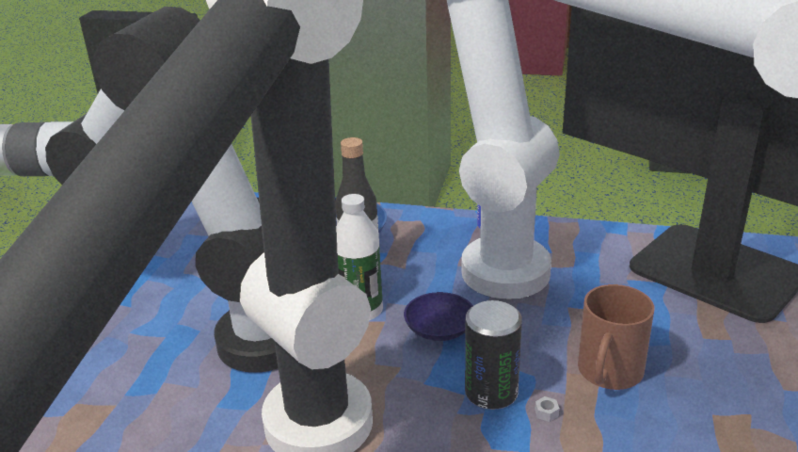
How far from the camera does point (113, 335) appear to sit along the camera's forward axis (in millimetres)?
1127

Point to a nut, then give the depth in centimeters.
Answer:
[544,405], 97.1 centimeters

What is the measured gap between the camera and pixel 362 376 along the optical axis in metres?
1.036

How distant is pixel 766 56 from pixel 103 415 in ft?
2.837

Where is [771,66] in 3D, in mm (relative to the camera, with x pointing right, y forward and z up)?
(379, 813, 162)

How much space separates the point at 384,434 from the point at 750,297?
0.569 metres

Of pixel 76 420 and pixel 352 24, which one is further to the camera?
pixel 76 420

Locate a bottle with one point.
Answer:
(359,251)

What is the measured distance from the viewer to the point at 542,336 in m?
1.091

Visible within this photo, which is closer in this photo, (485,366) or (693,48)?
(485,366)

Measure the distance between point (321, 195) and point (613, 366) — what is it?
1.456 ft

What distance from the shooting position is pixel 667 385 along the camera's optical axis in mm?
1001

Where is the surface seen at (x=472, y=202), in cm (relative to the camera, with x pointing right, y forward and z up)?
(26.1, 281.7, 8.1)

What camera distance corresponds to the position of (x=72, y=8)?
5.181 metres

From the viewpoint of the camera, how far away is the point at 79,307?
479 mm

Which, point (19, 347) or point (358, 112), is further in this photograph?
point (358, 112)

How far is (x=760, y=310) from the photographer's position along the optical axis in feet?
3.633

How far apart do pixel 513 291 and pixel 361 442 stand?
0.345m

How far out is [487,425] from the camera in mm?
954
